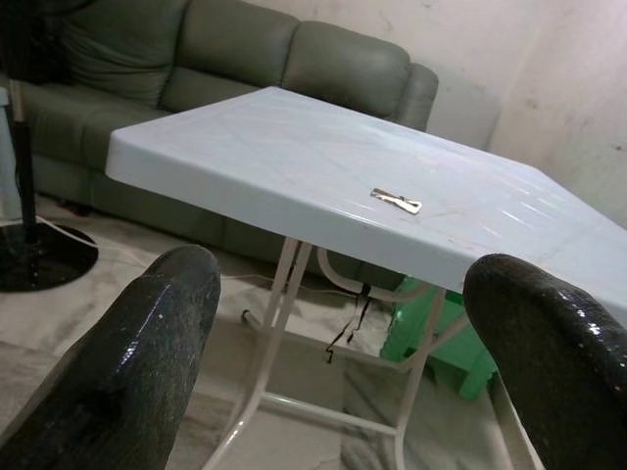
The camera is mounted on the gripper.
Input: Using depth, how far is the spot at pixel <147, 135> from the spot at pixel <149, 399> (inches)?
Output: approx 15.9 inches
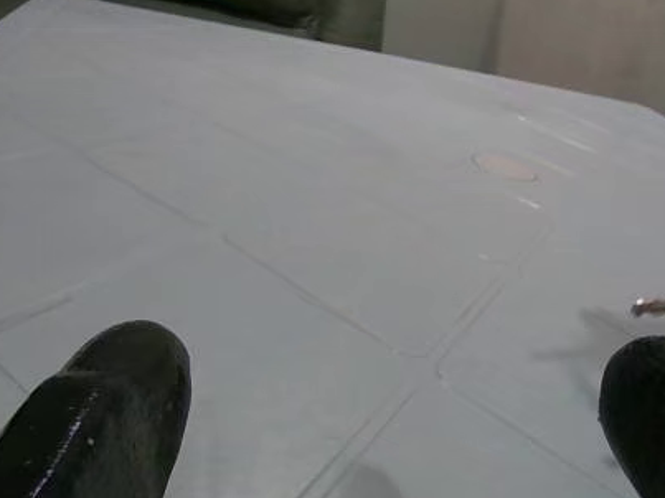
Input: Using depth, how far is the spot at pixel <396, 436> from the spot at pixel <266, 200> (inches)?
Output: approx 6.9 inches
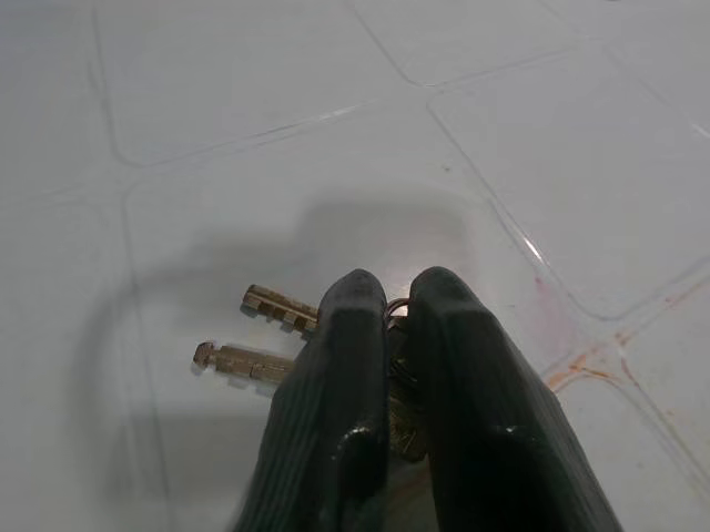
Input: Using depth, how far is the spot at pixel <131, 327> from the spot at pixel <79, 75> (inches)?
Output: approx 4.3 inches
